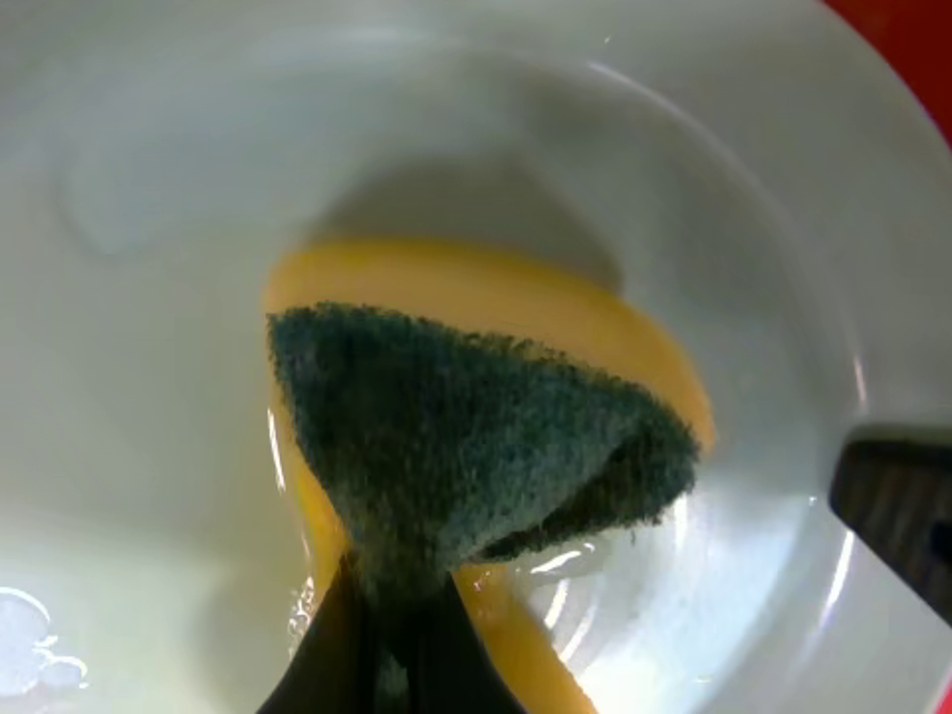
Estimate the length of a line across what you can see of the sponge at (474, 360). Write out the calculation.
Physical span ≈ 5.0 cm
Endpoints: (429, 243), (546, 544)
Span in the image = √((546 − 429)² + (544 − 243)²) = 323 px
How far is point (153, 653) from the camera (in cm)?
10.5
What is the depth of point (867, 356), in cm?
11.1
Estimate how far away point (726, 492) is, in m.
0.114
